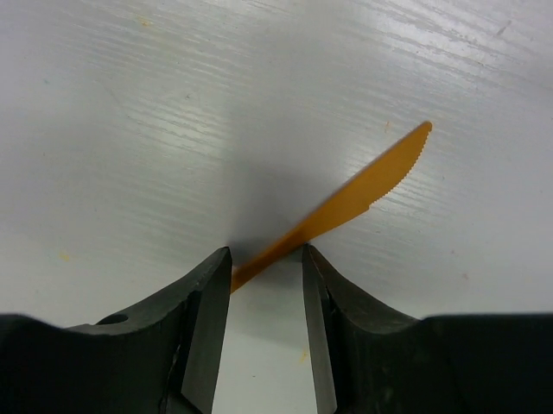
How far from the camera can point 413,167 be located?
0.411 feet

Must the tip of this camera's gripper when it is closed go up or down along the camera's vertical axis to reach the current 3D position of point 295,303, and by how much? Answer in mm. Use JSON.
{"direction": "down", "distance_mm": 25}

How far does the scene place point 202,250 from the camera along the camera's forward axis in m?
0.151

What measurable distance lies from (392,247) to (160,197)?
0.323 ft

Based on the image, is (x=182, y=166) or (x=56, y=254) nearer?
(x=182, y=166)

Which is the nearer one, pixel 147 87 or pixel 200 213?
pixel 147 87

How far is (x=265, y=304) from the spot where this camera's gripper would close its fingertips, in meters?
0.030

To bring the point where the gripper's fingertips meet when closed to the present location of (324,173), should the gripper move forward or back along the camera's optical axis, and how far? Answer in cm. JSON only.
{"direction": "back", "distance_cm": 2.0}

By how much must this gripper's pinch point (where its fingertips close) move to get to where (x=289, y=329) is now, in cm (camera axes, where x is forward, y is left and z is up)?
(2.2, -1.1, -4.1)

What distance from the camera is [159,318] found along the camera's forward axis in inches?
2.84

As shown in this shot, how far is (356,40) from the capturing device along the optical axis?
106mm

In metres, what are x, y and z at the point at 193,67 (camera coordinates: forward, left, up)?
(0.114, 0.029, 0.048)

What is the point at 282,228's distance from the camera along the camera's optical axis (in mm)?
142

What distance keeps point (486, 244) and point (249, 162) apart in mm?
102

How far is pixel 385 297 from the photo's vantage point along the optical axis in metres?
0.157

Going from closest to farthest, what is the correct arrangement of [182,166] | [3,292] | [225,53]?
1. [225,53]
2. [182,166]
3. [3,292]

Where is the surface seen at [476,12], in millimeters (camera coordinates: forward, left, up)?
(100, -59, 59)

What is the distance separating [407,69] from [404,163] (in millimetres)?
33

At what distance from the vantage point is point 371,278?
0.497ft

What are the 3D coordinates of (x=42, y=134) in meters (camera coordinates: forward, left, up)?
(0.130, 0.091, 0.029)

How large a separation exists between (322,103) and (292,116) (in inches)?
0.45

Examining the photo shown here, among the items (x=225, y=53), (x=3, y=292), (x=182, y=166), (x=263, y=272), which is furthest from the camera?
(x=3, y=292)

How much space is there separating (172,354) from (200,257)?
0.087 meters

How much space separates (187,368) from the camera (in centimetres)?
7.6

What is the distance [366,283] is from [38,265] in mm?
157

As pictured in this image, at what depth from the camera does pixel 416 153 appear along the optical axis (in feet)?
0.403

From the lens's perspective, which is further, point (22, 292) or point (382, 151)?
point (22, 292)
